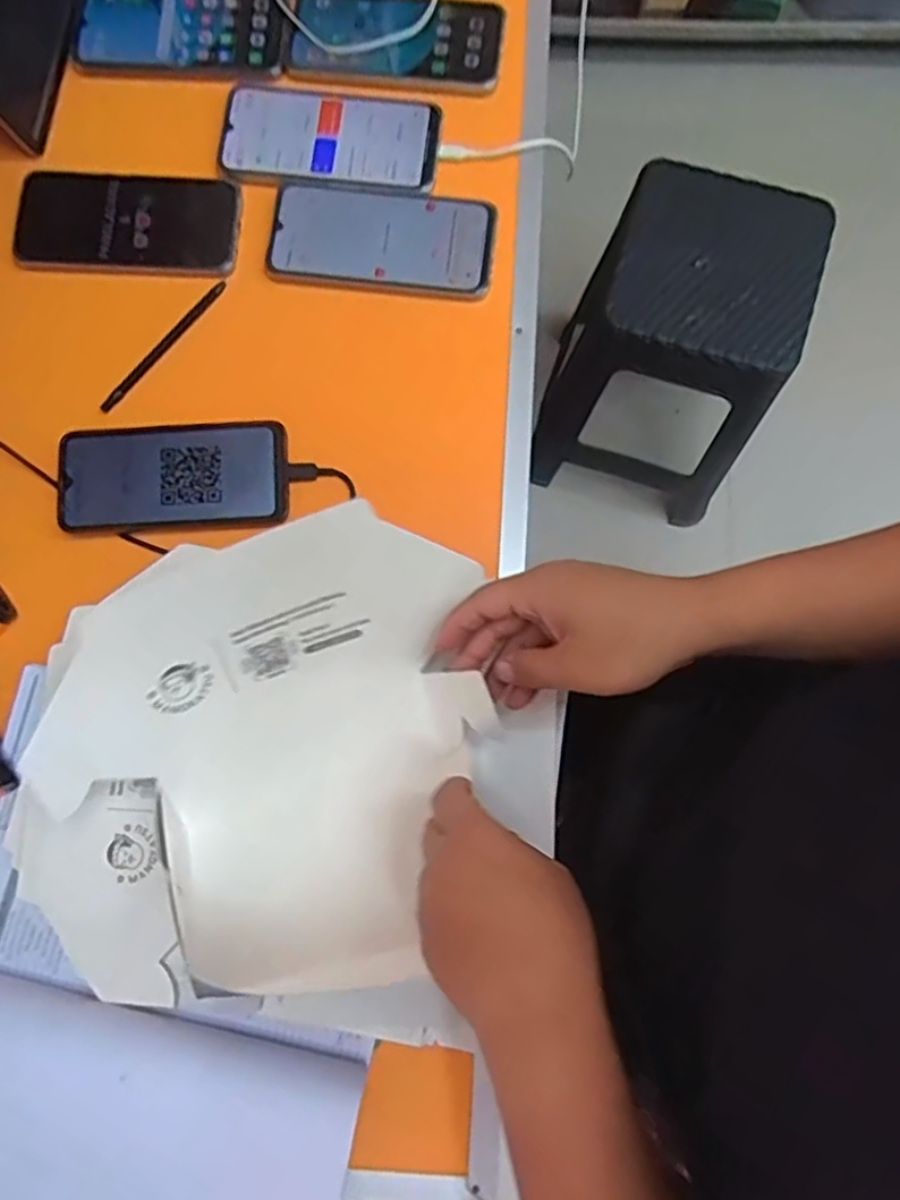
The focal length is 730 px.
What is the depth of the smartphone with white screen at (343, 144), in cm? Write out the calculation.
Edges: (223, 127), (438, 147)
True size parallel to the image plane ~ 16.9 cm
Size in the image = sqrt((438 - 223)**2 + (147 - 127)**2) = 216 px
Depth = focal length * true size / size in the image = 730 * 16.9 / 216 = 57.1 cm
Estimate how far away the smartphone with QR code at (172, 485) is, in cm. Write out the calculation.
Edges: (59, 484), (288, 472)
True size parallel to the image plane ~ 16.7 cm
Size in the image = sqrt((288 - 59)**2 + (484 - 472)**2) = 229 px
Depth = focal length * true size / size in the image = 730 * 16.7 / 229 = 53.2 cm
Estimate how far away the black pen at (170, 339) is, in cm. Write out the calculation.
Edges: (225, 281), (101, 412)
True size parallel to the image plane ~ 13.7 cm
Size in the image = sqrt((225 - 101)**2 + (412 - 281)**2) = 180 px
Depth = focal length * true size / size in the image = 730 * 13.7 / 180 = 55.6 cm
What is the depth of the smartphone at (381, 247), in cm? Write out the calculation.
Edges: (271, 227), (491, 253)
True size parallel to the image plane ~ 16.8 cm
Size in the image = sqrt((491 - 271)**2 + (253 - 227)**2) = 222 px
Depth = focal length * true size / size in the image = 730 * 16.8 / 222 = 55.2 cm
